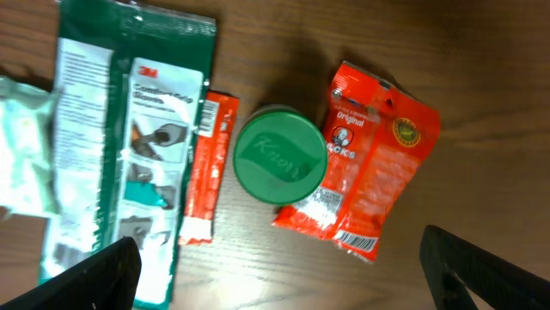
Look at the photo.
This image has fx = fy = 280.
### open gripper how much for the red snack bag at (220, 106), in m? Number only.
0.028

### Please estimate the real-world length of the red snack bag at (220, 106), taking its longest visible dimension. Answer in m. Number only.
0.153

